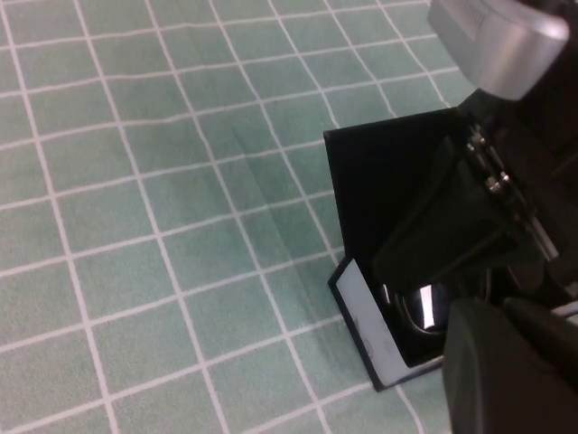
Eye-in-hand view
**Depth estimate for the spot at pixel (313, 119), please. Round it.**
I'd say 35 cm.

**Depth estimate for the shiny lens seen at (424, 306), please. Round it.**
I'd say 28 cm.

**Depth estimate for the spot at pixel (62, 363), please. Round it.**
I'd say 25 cm.

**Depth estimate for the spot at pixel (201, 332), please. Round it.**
I'd say 27 cm.

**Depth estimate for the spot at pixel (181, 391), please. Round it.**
I'd say 25 cm.

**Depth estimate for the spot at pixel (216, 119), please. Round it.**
I'd say 34 cm.

